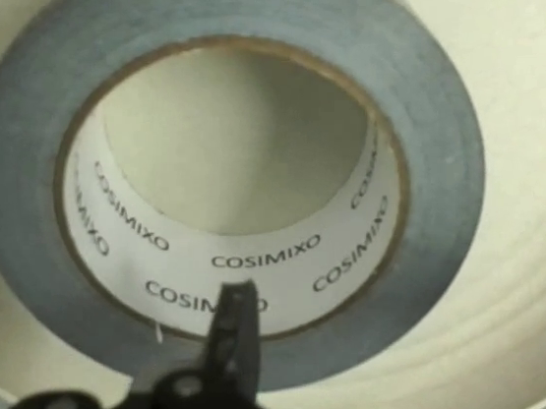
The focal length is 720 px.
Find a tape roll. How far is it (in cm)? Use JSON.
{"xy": [353, 270], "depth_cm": 18.9}
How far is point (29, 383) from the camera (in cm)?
21.9
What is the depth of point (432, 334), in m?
0.258
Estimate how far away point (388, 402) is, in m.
0.260
